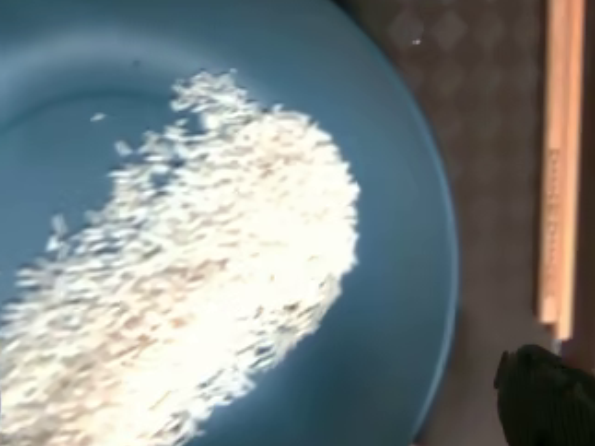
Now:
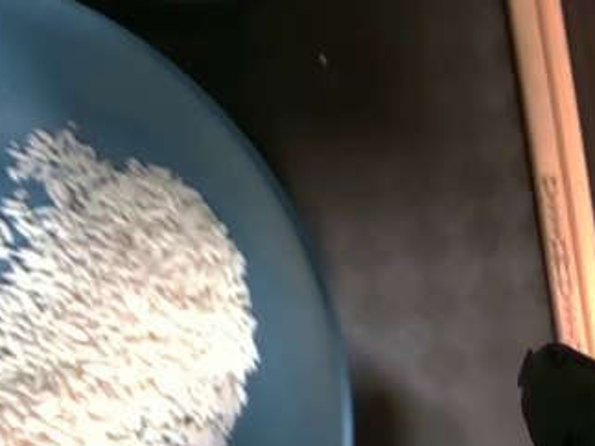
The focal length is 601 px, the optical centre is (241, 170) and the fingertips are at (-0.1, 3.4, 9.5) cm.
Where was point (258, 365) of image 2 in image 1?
[354, 267]
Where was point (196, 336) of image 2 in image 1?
[312, 244]
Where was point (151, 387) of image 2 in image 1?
[272, 282]
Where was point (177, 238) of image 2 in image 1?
[308, 170]
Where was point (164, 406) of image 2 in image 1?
[278, 296]
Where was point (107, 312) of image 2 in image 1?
[246, 222]
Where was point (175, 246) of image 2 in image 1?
[306, 175]
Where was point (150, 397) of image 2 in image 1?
[269, 289]
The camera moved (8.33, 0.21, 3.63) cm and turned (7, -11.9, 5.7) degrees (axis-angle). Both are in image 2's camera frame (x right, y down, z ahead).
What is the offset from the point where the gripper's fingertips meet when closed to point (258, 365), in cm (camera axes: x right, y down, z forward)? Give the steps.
In image 1: (354, 267)
Lens distortion: small
Corrected for the turn = (354, 267) rotated by (-7, 11.9, -5.7) degrees = (510, 334)
Shift in x = 510 - 258 = 252 px
Pixels from centre = 510 - 241 = 269 px
Depth = (focal length * move right - pixels from centre * move ahead) / shift = (601 * 8.33 - 269 * 3.63) / 252 = (5006.33 - 976.47) / 252 = 4029.86 / 252 = 16.0 cm
Right of the camera = (x - centre x) * depth / focal length = (258 - 241) * 16.0 / 601 = 0.5 cm
Down from the camera = (y - centre y) * depth / focal length = (365 - 170) * 16.0 / 601 = 5.2 cm
Offset = (right, down, depth) - fingertips = (0.5, 5.2, 16.0) - (-0.1, 3.4, 9.5) = (0.6, 1.8, 6.5) cm
Between the fingers? no
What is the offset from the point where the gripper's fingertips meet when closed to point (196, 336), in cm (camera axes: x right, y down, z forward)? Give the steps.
In image 1: (312, 244)
Lens distortion: small
Corrected for the turn = (312, 244) rotated by (-7, 11.9, -5.7) degrees = (458, 311)
Shift in x = 458 - 196 = 262 px
Pixels from centre = 458 - 241 = 217 px
Depth = (focal length * move right - pixels from centre * move ahead) / shift = (601 * 8.33 - 217 * 3.63) / 262 = (5006.33 - 787.71) / 262 = 4218.62 / 262 = 16.1 cm
Right of the camera = (x - centre x) * depth / focal length = (196 - 241) * 16.1 / 601 = -1.2 cm
Down from the camera = (y - centre y) * depth / focal length = (336 - 170) * 16.1 / 601 = 4.4 cm
Offset = (right, down, depth) - fingertips = (-1.2, 4.4, 16.1) - (-0.1, 3.4, 9.5) = (-1.1, 1.0, 6.6) cm
Between the fingers? no
